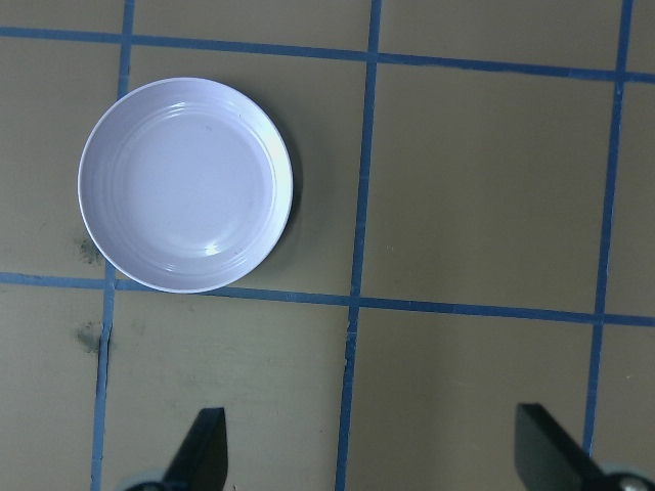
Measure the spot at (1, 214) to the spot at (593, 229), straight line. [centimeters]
57.7 cm
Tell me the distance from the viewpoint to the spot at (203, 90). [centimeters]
44.0 cm
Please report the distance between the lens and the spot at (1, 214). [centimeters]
46.0 cm
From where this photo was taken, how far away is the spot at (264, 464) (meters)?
0.463 m
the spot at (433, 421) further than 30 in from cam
No
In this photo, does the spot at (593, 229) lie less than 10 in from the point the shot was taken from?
No
